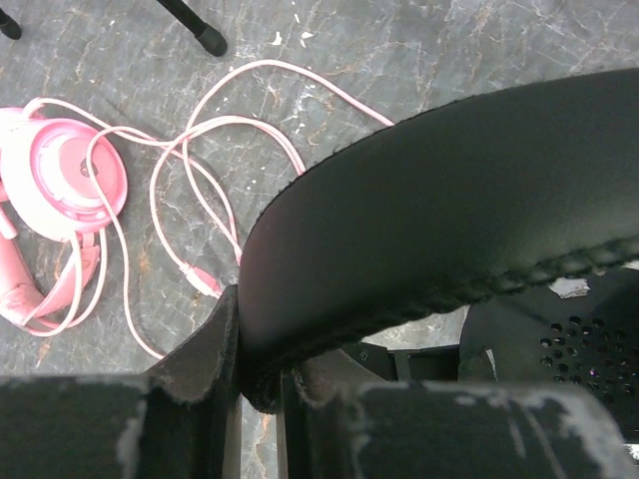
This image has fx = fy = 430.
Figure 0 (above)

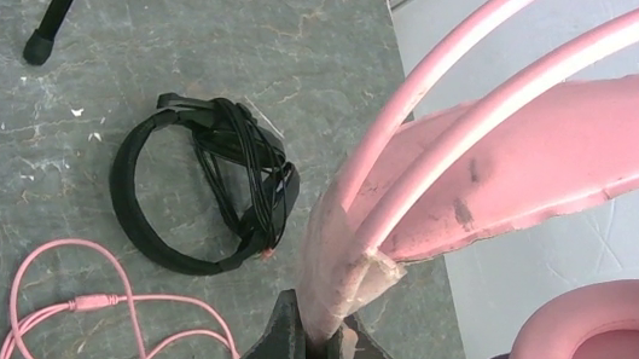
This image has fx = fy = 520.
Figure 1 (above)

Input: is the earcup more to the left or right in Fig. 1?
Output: right
